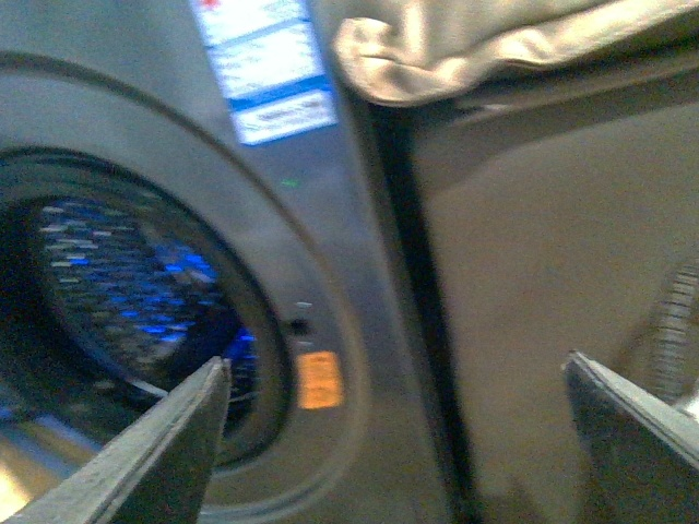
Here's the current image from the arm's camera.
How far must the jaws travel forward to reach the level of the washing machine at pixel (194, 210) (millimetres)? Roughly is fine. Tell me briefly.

222 millimeters along the approach axis.

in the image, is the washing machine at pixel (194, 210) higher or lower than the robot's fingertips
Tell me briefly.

The washing machine at pixel (194, 210) is higher in the image.

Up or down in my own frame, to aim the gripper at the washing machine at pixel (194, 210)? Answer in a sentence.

It's down in the gripper's frame.

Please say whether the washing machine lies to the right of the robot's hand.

nope

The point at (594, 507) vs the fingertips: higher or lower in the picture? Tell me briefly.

In the picture, the point at (594, 507) appears lower than the fingertips.

